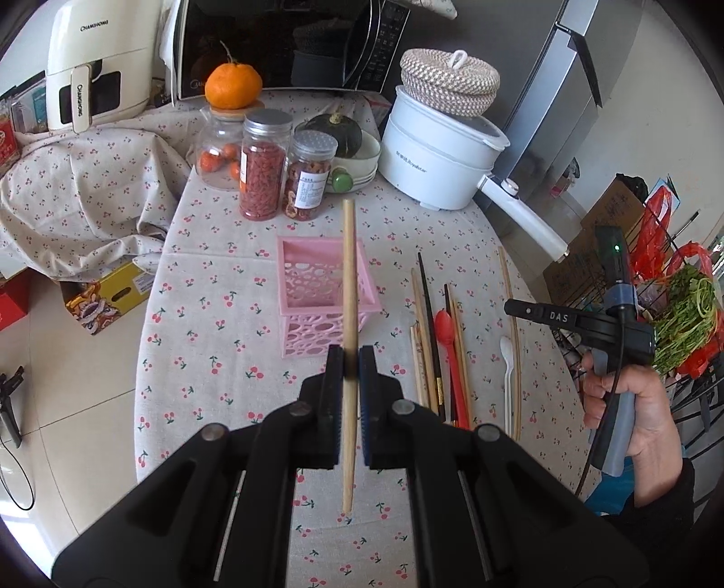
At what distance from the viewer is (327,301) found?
0.310 meters

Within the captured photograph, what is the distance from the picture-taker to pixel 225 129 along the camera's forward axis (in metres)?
0.324

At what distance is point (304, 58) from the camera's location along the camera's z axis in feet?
1.294

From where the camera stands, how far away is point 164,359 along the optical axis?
228mm

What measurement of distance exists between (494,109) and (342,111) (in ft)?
1.221

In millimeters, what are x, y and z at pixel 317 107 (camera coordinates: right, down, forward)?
(-73, -404, 542)

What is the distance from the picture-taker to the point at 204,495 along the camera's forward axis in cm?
4.1

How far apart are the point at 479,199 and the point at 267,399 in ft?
2.188

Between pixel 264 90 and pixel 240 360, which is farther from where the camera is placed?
pixel 264 90

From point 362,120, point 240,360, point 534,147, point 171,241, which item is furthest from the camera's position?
point 362,120

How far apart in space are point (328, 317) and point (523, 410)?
295 mm

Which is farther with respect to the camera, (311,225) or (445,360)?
(311,225)

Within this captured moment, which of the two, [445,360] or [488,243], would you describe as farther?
[488,243]

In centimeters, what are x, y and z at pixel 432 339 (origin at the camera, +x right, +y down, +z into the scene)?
(10.1, 6.7, 32.4)

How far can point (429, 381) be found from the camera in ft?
0.946

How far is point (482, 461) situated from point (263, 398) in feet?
0.748

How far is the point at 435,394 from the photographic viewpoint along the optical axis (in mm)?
281

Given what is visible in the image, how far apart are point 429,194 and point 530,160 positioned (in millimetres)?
379

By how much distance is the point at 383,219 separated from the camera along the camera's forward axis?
445 millimetres

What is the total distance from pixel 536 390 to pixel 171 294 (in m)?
0.494

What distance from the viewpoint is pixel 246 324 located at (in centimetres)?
28.0

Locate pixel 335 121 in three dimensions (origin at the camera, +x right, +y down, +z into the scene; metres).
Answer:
(-0.022, -0.261, 0.393)

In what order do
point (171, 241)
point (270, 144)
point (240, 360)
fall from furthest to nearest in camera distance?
1. point (171, 241)
2. point (270, 144)
3. point (240, 360)
